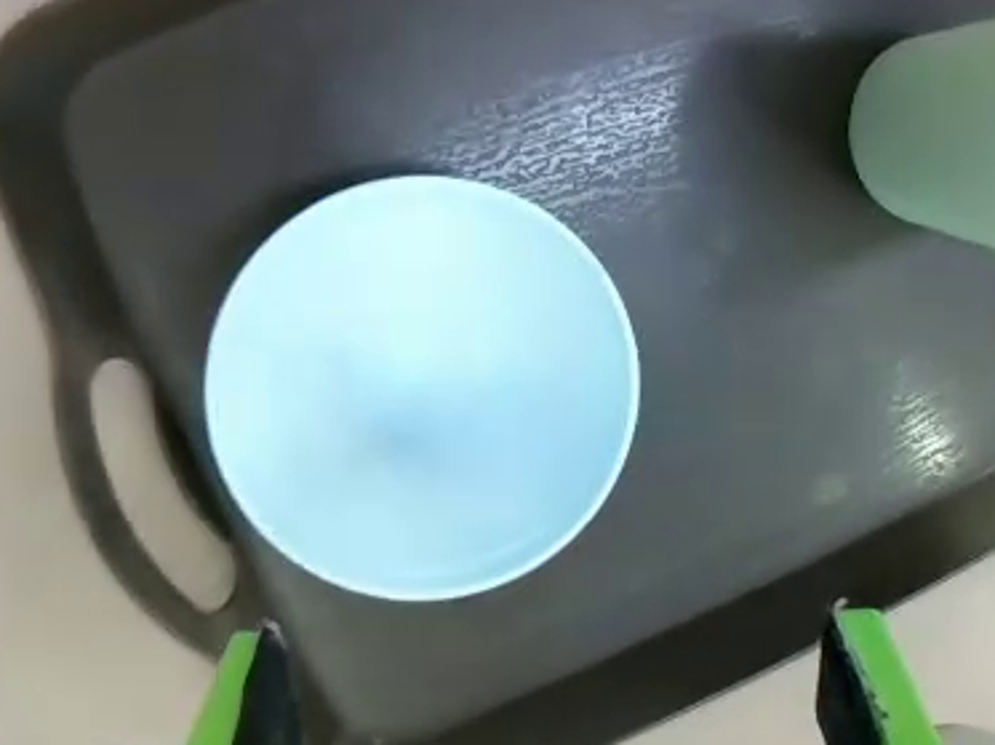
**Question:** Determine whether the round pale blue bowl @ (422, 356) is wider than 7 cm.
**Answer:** Yes

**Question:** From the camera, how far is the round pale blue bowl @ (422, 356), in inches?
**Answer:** The round pale blue bowl @ (422, 356) sits about 11.0 in away.

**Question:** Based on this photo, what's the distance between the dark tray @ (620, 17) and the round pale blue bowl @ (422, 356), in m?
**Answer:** Looks like 0.121 m.

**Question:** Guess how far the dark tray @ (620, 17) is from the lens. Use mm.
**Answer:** It's about 291 mm away.

